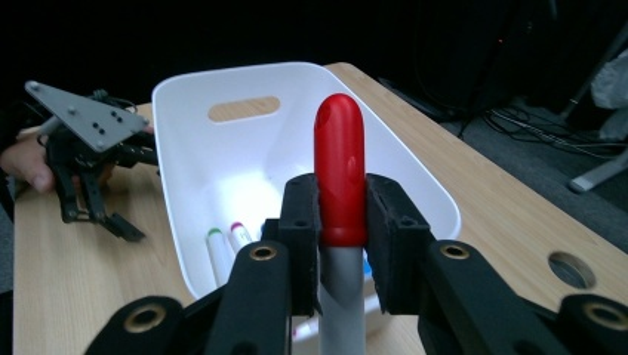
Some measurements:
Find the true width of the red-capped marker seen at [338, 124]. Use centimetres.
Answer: 1.6
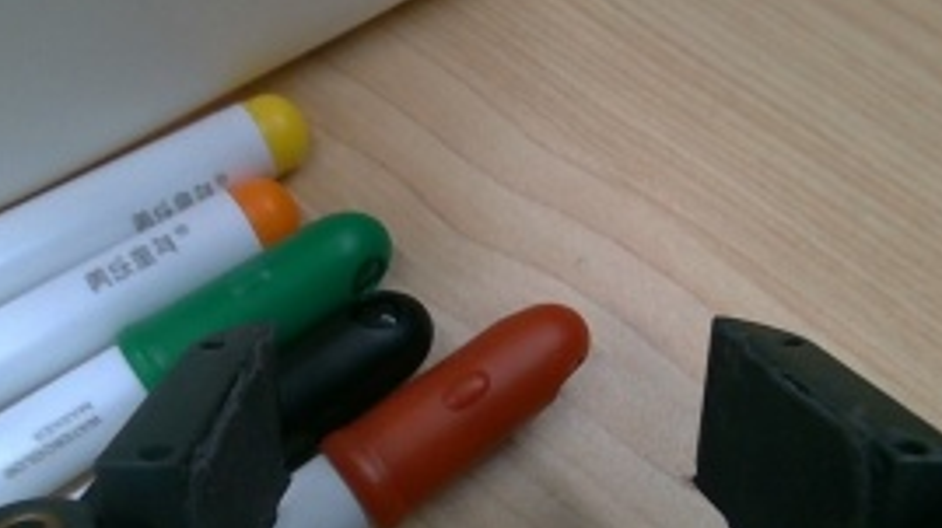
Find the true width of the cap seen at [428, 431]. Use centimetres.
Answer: 1.6
